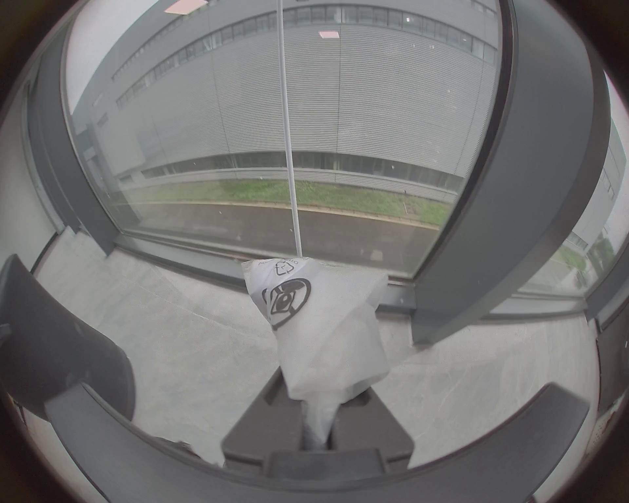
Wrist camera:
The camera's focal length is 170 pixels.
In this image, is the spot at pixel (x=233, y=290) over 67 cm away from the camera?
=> No.
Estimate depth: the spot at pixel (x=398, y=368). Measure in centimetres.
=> The spot at pixel (x=398, y=368) sits about 32.7 cm away.
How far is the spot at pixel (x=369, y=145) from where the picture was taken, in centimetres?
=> Close to 23.8 cm.
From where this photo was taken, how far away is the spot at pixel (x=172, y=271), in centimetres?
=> Around 51.4 cm.
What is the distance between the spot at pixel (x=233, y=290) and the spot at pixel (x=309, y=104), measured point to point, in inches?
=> Close to 19.2 in.
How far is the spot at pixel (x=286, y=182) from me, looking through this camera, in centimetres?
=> The camera is 32.0 cm from the spot at pixel (x=286, y=182).
